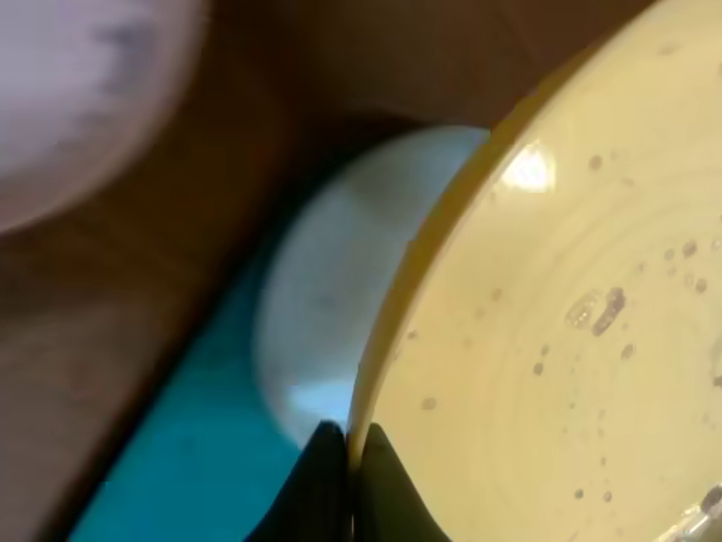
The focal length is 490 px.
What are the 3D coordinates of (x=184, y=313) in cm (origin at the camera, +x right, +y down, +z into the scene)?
(-7.7, 1.9, 21.1)

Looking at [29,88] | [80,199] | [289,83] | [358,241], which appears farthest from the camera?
[358,241]

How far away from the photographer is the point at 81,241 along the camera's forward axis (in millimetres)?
182

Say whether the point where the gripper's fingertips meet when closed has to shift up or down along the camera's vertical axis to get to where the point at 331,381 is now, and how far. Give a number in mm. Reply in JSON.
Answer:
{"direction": "down", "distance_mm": 23}

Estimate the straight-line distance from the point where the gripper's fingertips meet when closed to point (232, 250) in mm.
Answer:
140

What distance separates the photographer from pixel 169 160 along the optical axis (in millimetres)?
192

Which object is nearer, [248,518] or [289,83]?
[289,83]

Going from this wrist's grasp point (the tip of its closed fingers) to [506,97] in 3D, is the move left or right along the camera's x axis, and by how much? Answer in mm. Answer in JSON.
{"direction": "right", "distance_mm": 88}

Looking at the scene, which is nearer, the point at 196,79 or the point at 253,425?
the point at 196,79

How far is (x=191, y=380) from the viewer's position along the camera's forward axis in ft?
0.72

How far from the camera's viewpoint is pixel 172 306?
20.8cm

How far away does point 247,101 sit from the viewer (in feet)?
0.67

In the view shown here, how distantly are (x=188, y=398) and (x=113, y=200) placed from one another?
9.5cm

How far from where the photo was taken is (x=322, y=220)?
0.23m

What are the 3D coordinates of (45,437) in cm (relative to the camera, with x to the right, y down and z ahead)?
(-12.8, 6.7, 19.2)

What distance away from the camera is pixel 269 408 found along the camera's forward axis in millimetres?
238

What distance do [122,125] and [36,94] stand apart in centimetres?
2.7

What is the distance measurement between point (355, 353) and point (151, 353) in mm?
101

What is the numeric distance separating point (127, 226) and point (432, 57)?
17.0 centimetres

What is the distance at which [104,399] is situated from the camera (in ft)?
0.66

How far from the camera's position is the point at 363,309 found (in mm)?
251

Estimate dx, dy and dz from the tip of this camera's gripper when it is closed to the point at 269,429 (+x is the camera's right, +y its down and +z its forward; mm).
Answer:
(-44, 48, 156)

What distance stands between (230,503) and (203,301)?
0.11m

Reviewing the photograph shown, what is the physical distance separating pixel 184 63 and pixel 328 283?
0.11 m

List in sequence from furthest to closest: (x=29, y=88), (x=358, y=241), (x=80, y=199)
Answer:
(x=358, y=241), (x=80, y=199), (x=29, y=88)

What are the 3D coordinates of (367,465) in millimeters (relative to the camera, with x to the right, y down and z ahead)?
(1, 30, 74)
